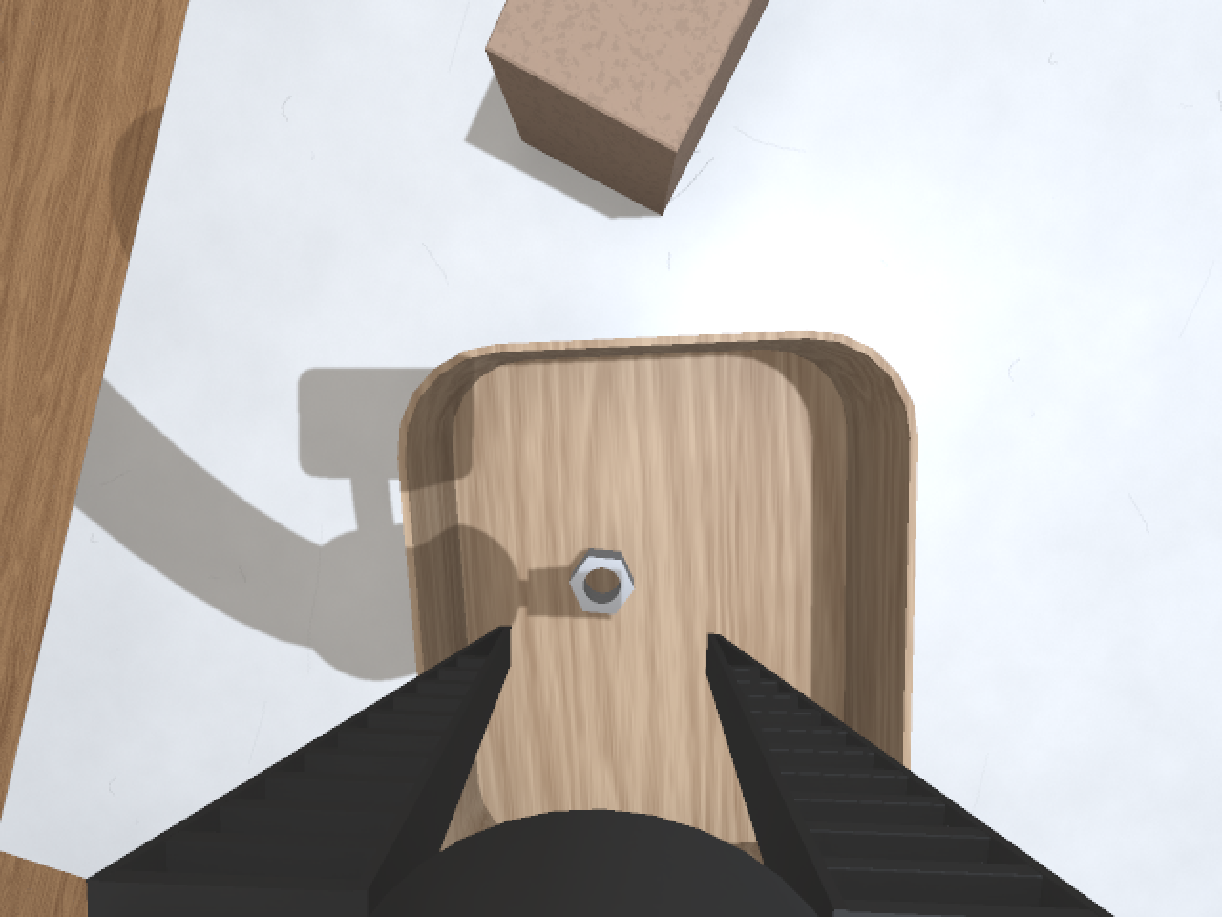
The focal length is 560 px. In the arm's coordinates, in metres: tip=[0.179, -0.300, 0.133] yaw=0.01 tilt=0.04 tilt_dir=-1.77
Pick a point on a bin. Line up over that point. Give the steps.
Bin: at (703, 532)
Spot straight below the gripper: (613, 560)
Gap right in the picture ≈ 0.042 m
Gap up in the picture ≈ 0.011 m
Picture right, in the arm's axes = (cos(yaw), sin(yaw)) = (cos(0.01), sin(0.01)) = (1.000, 0.010)
Picture up, in the arm's axes = (-sin(yaw), cos(yaw)) = (-0.010, 1.000)
Move = gap right * picture right + gap up * picture up = 0.042 * (1.000, 0.010) + 0.011 * (-0.010, 1.000) = (0.042, 0.011) m
New position = tip + move = (0.179, -0.300) + (0.042, 0.011) = (0.221, -0.289) m
Distance to move = sqrt(0.042^2 + 0.011^2) = 0.043 m
Already lined up (within 0.02 m)? 0.043 >= 0.02, so no
